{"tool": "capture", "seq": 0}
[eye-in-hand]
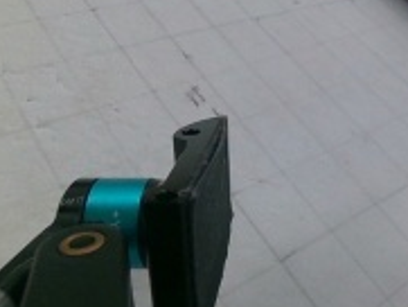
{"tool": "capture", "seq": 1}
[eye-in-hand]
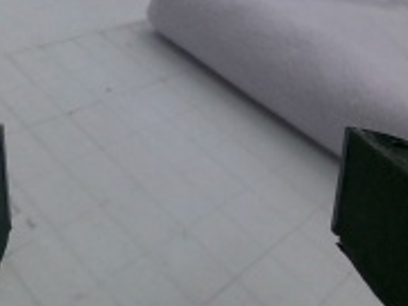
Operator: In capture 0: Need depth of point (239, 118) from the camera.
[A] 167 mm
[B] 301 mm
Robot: A
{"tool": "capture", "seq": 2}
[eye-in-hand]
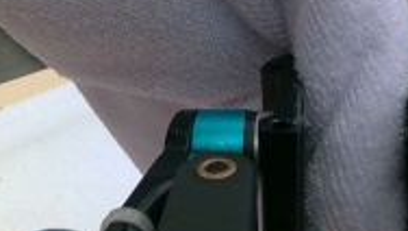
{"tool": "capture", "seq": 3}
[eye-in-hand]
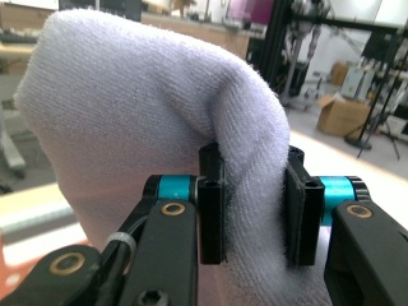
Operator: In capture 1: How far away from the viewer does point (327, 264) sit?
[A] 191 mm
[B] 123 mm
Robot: A
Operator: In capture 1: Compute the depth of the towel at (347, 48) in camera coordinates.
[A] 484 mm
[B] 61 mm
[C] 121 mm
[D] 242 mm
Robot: D
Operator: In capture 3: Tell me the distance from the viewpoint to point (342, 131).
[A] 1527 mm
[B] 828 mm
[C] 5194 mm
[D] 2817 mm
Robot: D
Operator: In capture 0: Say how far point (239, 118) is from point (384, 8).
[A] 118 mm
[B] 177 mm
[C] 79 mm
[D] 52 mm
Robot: A
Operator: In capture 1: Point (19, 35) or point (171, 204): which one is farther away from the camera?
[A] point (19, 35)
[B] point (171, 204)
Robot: A
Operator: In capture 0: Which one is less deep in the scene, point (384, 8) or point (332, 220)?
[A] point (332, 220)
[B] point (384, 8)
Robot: A
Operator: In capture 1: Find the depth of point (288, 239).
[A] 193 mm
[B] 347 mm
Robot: A
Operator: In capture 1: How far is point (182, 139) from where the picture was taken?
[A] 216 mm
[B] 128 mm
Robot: A
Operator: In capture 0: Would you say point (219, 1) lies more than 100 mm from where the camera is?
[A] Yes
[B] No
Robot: A
